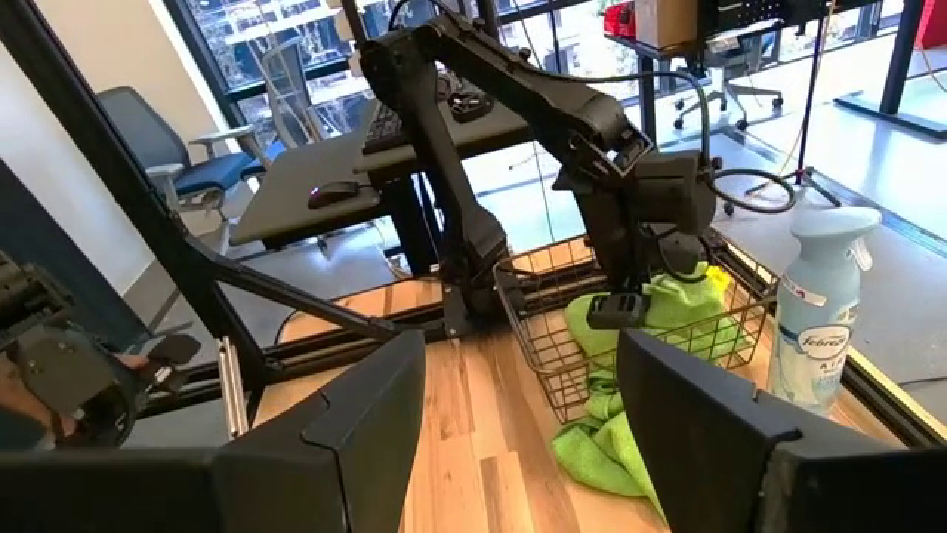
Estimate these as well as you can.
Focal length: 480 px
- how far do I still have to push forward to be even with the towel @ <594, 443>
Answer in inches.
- Around 12.1 in.
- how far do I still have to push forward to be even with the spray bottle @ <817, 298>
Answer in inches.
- Around 10.5 in.
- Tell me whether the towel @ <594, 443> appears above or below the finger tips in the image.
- Below.
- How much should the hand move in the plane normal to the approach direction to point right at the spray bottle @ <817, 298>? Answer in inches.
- Right by 10.5 in, down by 4.3 in.
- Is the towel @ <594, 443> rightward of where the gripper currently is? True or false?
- True.
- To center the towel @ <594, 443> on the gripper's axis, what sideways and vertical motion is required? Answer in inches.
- Right by 4.1 in, down by 11.5 in.
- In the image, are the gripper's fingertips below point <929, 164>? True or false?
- True.
